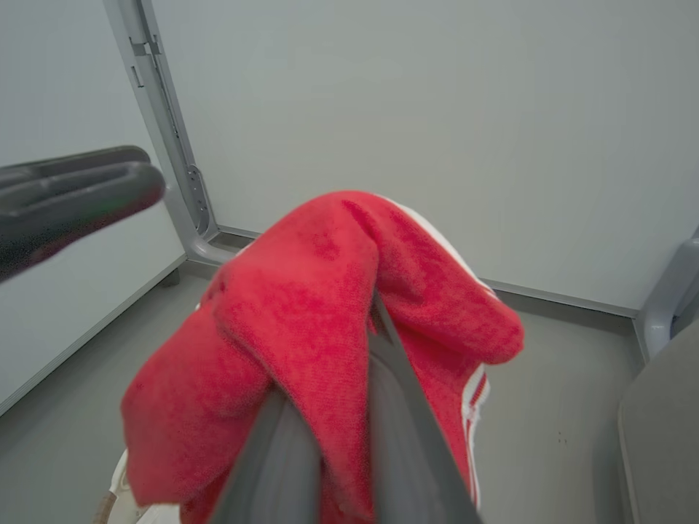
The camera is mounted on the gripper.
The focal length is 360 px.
Seen from the camera, the point at (x=301, y=241) lies at a depth of 0.102 m.
The point at (x=509, y=79) sits 0.517 m from the camera.
In this photo, of the point at (x=611, y=498) and the point at (x=25, y=412), the more distant one is the point at (x=25, y=412).
